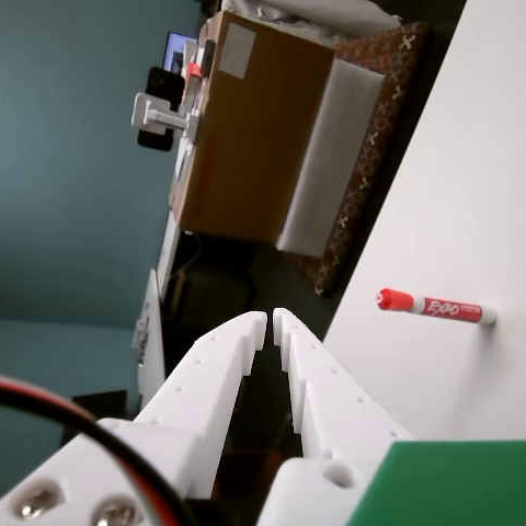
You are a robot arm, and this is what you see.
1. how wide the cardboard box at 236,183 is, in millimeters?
Roughly 214 mm.
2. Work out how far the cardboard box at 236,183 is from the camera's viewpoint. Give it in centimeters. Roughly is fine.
Roughly 76 cm.
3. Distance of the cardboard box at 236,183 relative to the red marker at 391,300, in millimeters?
Roughly 534 mm.
